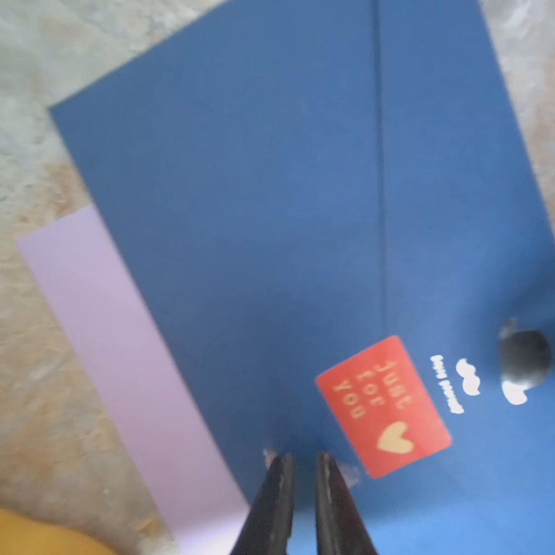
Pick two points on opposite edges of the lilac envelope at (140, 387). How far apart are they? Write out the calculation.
Actual size ≈ 2.4 cm
Opposite edges: (105, 406), (176, 369)
Size in pixels = √((176 − 105)² + (406 − 369)²) = 80 px
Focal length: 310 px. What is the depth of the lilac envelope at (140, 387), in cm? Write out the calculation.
Depth = focal length × actual size ÷ size in pixels = 310 × 2.4 ÷ 80 = 9.3 cm
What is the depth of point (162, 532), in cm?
9.8
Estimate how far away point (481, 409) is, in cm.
9.5
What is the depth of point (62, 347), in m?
0.090
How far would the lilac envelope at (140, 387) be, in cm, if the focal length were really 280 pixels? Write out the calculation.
Depth = focal length × actual size ÷ size in pixels = 280 × 2.4 ÷ 80 = 8.4 cm
